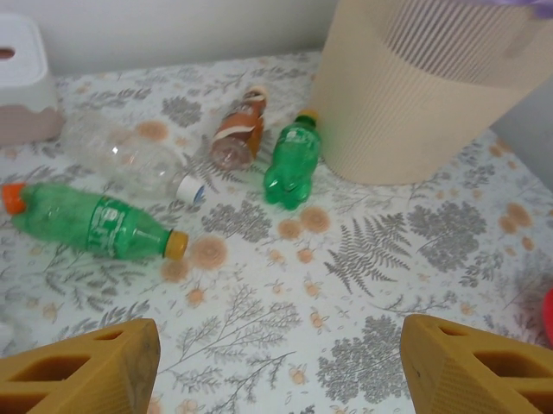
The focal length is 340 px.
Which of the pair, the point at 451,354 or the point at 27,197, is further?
the point at 27,197

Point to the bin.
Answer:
(415,95)

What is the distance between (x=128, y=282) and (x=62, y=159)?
7.09 inches

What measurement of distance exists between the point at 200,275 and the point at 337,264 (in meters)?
0.167

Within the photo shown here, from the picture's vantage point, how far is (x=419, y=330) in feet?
0.268

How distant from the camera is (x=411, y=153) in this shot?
1.424 feet

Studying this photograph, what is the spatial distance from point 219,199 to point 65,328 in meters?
0.211

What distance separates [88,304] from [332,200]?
0.319 metres

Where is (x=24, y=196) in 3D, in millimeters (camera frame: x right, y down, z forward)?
(-238, -11, 323)

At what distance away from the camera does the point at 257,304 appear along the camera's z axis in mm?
373

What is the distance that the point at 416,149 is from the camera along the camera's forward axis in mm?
427

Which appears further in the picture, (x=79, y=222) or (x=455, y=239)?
(x=455, y=239)

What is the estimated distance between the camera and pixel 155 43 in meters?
0.551

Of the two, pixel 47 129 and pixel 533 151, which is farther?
pixel 533 151

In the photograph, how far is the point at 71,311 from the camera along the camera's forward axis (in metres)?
0.324

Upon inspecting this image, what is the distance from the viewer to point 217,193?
17.17 inches

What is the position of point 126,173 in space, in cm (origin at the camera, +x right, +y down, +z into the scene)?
(-16.3, -3.7, 37.8)

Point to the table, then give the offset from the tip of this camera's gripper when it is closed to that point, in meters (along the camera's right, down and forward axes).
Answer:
(389, 285), offset (0.144, 0.063, 0.332)

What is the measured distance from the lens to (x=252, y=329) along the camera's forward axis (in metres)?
0.357
